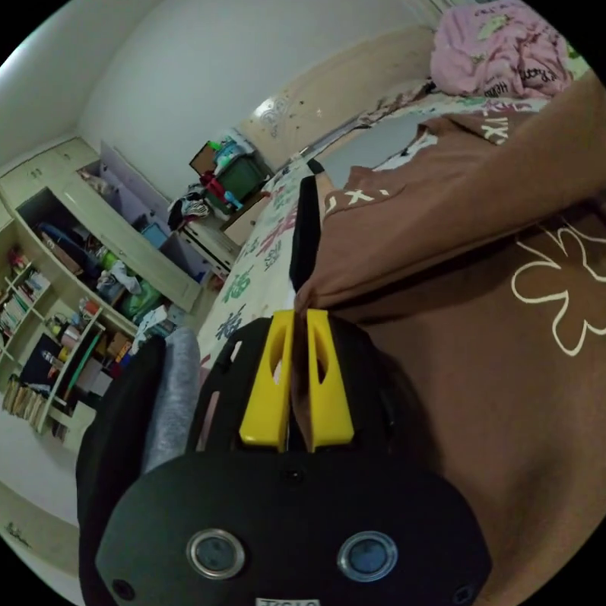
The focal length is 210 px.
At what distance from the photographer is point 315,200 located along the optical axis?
586mm

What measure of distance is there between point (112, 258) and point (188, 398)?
2.760 meters

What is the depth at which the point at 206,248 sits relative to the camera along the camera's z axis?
2.435m

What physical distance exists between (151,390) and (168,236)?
339.2 cm

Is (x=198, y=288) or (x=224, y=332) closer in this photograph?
(x=224, y=332)

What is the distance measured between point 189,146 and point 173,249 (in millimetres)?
1469

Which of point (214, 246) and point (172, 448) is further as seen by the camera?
point (214, 246)

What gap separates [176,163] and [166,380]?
3129 mm

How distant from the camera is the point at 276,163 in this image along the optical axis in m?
2.182

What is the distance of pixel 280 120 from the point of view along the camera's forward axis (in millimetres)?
1847

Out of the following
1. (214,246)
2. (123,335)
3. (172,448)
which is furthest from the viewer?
(214,246)

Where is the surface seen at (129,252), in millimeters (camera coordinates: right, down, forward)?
(-2087, -629, 2031)

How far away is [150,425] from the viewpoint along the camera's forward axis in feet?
0.487

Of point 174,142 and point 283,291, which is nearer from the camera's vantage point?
point 283,291

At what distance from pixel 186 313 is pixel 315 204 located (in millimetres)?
2393

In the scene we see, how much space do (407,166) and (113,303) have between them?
104.70 inches

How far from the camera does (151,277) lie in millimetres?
2193

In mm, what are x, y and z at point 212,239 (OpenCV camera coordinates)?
(-1067, -760, 2336)

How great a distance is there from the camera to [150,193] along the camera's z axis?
2.398m

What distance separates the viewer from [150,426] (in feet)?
0.483

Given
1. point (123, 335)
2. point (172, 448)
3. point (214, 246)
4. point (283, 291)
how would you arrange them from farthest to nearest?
point (214, 246) → point (123, 335) → point (283, 291) → point (172, 448)

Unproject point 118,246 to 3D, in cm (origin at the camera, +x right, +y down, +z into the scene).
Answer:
(-217.4, -68.2, 191.7)

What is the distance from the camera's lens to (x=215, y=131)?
1.925 metres
